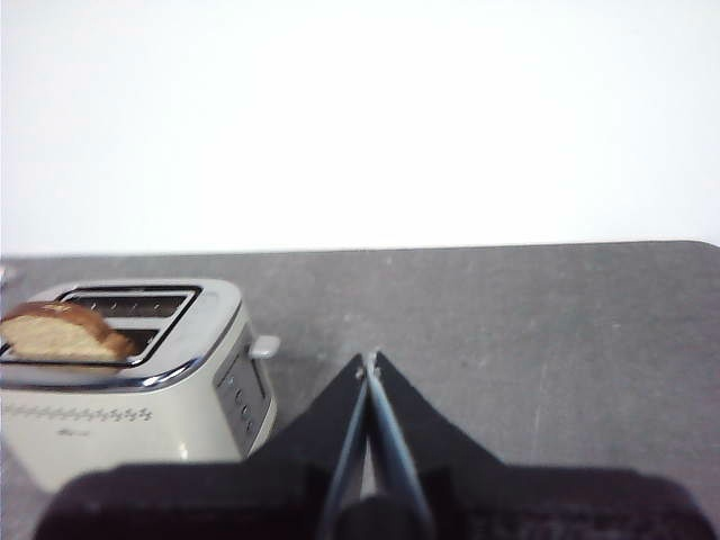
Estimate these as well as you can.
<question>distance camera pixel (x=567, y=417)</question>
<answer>53 cm.</answer>
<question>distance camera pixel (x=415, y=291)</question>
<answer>76 cm.</answer>
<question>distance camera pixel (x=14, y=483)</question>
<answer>56 cm.</answer>
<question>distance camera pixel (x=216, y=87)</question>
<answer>79 cm.</answer>
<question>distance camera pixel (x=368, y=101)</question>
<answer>76 cm.</answer>
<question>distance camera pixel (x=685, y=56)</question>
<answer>66 cm.</answer>
